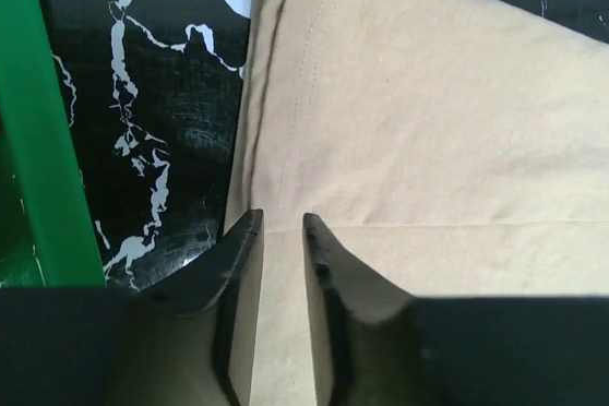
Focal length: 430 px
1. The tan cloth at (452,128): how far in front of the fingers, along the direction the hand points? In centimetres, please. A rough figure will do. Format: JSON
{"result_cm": 7}
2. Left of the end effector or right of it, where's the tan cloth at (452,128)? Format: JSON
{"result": "right"}
